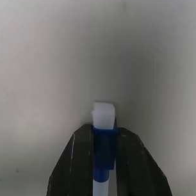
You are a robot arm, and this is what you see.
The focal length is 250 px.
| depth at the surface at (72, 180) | 3.3 inches |
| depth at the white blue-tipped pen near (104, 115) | 4.6 inches |
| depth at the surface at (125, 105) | 4.7 inches |
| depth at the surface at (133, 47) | 4.3 inches |
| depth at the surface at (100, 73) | 4.4 inches |
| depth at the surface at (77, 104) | 4.6 inches |
